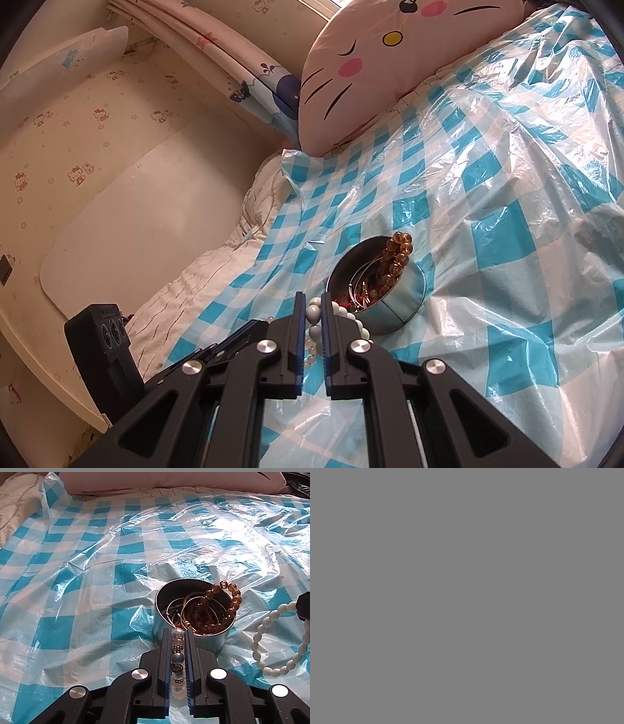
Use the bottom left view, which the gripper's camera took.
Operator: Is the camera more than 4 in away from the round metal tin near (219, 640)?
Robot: yes
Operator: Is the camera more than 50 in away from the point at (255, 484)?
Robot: no
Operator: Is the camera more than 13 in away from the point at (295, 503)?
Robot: yes
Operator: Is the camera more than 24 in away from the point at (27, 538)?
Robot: no
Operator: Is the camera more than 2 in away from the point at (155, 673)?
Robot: yes
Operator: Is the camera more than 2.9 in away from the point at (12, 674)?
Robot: yes
